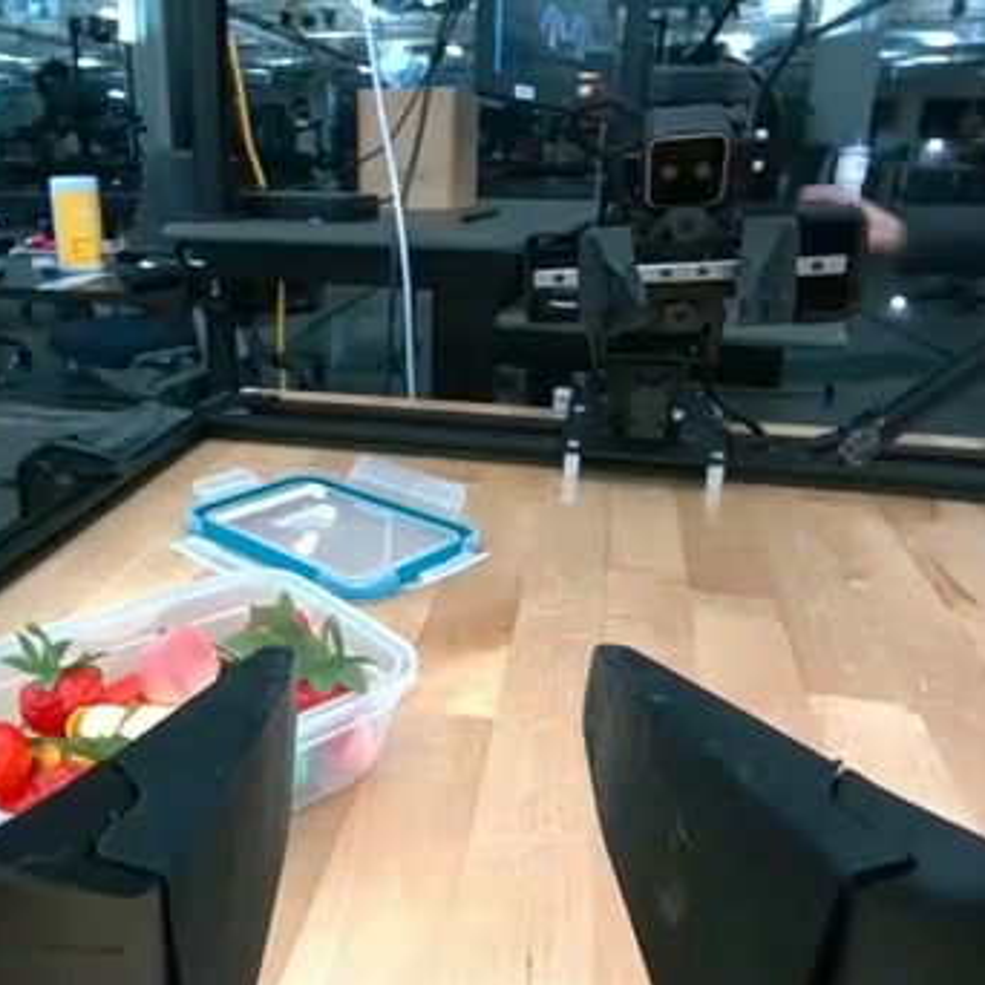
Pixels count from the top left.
> Along the approach axis, how far is the strawberry at [61, 689] ahead of the jaws?
About 21 centimetres
> Quick one: is the strawberry at [61, 689] leftward of the tool tip? (Y/N)
Y
